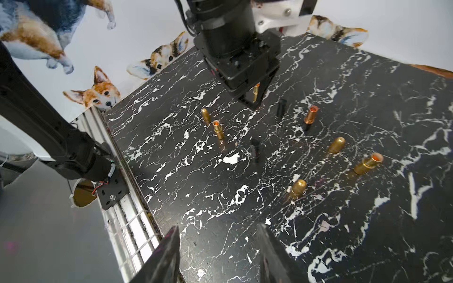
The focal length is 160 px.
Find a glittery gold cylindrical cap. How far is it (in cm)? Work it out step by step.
Pixel: (337, 145)
Opposite edges: (330, 153), (344, 138)
Span in pixels = sqrt((344 - 330)^2 + (153 - 138)^2) = 21 px
Physical span ≈ 4.2 cm
Depth = focal length * physical span / span in pixels = 160 * 4.2 / 21 = 32.0 cm
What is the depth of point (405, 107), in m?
0.356
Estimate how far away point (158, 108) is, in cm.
53.1
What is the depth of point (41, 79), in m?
0.495
